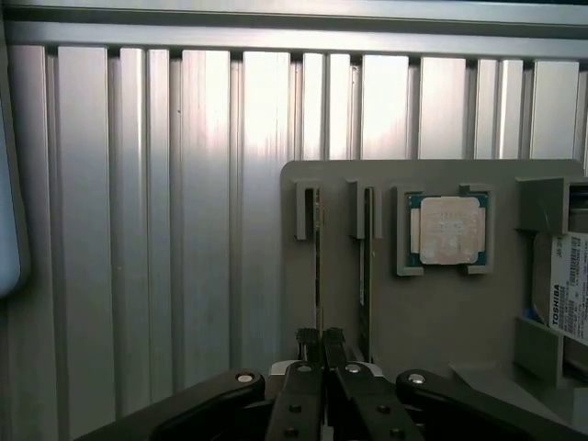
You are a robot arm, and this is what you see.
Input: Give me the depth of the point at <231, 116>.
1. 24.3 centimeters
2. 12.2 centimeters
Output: 1
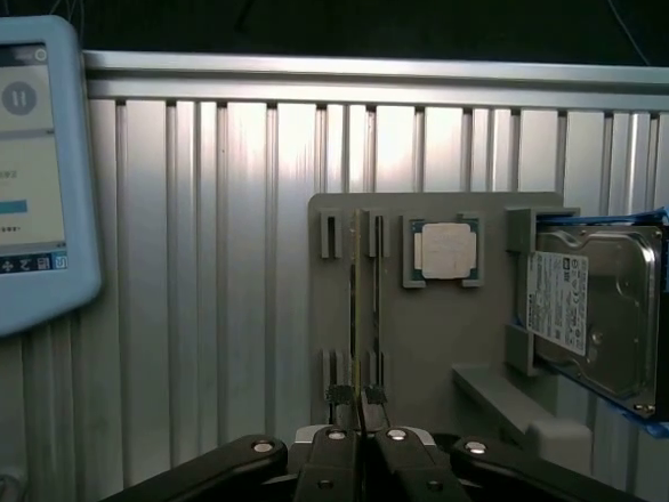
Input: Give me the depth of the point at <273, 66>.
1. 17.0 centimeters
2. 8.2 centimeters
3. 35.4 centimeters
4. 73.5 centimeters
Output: 3
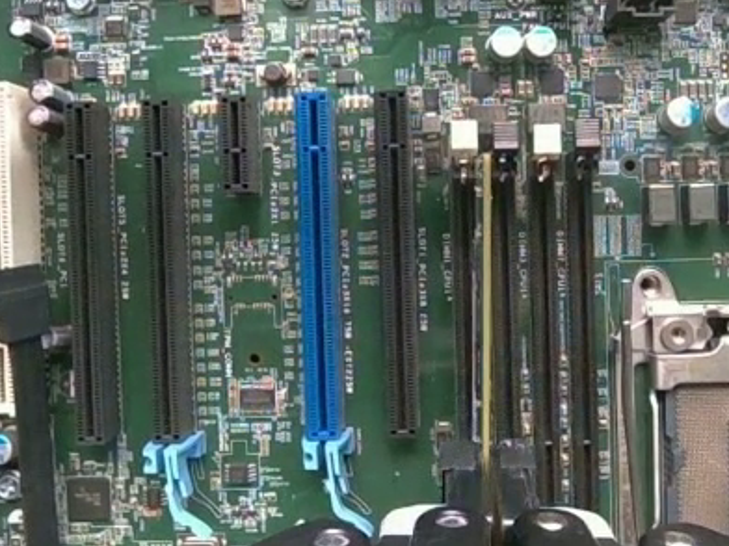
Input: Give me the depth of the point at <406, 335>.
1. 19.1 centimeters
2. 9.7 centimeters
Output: 1
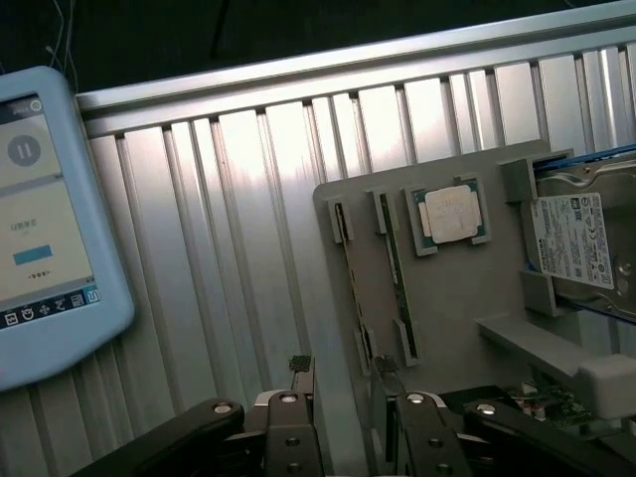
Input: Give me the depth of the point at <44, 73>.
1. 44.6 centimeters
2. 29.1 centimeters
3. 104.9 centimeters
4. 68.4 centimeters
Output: 2
